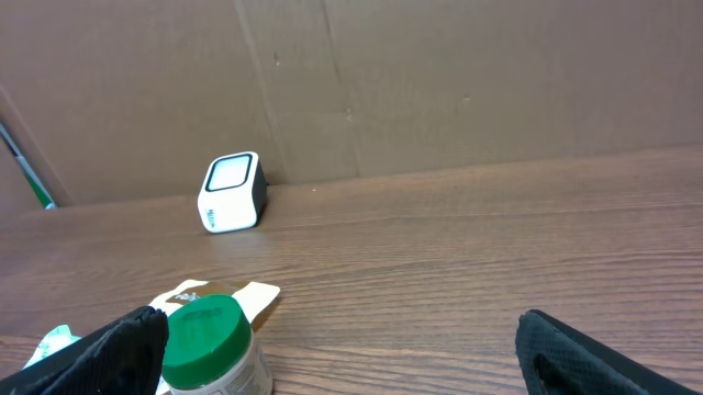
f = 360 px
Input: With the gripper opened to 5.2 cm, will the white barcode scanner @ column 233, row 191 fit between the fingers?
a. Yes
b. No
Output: b
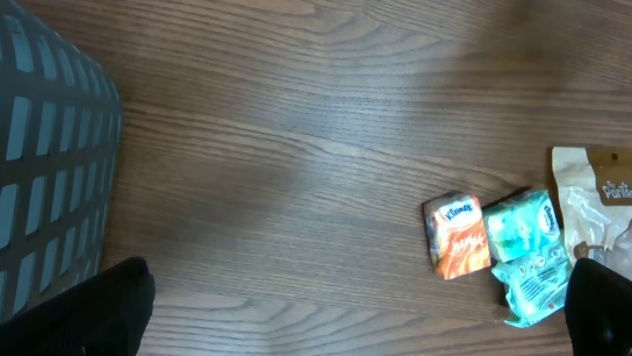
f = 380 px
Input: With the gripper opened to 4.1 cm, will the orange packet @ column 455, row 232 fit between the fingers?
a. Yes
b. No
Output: b
